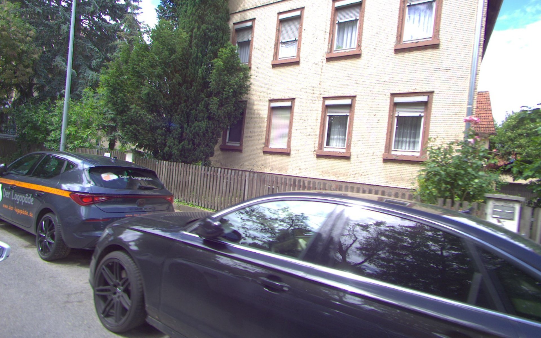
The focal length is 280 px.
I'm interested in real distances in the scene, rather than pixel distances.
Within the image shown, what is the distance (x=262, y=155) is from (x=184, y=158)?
2.68 meters

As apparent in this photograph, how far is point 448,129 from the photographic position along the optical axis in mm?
7123

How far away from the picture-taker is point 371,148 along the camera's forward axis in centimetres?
812

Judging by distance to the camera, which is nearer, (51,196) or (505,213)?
(51,196)

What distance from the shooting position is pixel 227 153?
10.9 meters

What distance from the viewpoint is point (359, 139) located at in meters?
8.27

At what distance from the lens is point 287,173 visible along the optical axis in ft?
30.9

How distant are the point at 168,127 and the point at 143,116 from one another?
764 millimetres

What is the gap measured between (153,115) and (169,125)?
512 mm

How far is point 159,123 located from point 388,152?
680 cm

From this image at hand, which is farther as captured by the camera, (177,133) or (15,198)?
(177,133)

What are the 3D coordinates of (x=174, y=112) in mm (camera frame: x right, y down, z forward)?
(-3054, -1926, 8727)

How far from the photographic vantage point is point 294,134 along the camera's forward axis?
30.7ft

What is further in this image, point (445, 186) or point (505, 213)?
point (445, 186)

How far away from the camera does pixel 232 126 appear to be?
36.2ft

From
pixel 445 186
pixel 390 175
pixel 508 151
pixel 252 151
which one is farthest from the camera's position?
pixel 508 151

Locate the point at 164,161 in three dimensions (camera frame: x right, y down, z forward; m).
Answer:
(-3.50, -0.48, 9.11)

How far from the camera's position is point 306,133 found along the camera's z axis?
915 cm

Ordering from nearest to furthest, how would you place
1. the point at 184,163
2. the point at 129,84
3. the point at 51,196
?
the point at 51,196 < the point at 129,84 < the point at 184,163

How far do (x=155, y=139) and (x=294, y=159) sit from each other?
448cm

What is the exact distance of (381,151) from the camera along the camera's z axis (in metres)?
7.97

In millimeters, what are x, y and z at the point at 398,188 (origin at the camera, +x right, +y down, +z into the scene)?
(3487, 300, 7628)

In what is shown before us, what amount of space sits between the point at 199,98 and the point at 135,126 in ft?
7.96
